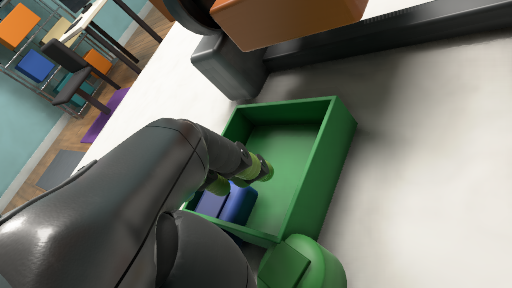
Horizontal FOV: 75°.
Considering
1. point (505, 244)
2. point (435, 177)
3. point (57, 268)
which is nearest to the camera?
point (57, 268)

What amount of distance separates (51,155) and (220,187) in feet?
14.84

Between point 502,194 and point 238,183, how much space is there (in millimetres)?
147

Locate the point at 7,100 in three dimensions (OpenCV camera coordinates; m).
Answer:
(-3.042, -0.533, 4.069)

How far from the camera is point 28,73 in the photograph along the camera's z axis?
3.72 metres

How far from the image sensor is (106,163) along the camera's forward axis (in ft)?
0.34

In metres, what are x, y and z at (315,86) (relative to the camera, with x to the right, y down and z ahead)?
(0.055, -0.053, 0.305)

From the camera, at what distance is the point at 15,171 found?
413.7cm

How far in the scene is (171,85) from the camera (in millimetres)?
538

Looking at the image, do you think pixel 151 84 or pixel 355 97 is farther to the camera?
pixel 151 84

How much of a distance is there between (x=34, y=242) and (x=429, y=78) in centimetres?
24.2

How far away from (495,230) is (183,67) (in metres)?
0.49

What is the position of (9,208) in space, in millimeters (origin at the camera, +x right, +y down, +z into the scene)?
(-2871, 751, 3871)

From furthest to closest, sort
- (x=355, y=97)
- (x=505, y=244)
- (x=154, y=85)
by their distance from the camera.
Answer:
(x=154, y=85)
(x=355, y=97)
(x=505, y=244)

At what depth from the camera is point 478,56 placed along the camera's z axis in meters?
0.22

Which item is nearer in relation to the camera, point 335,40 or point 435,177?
point 435,177

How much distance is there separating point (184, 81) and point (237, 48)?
0.20 m

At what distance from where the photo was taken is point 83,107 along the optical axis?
13.248 feet

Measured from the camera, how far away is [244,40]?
0.29 meters

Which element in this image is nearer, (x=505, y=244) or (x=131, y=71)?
(x=505, y=244)

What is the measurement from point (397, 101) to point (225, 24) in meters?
0.15

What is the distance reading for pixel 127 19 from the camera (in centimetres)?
507.3

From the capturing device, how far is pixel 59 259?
6.8cm
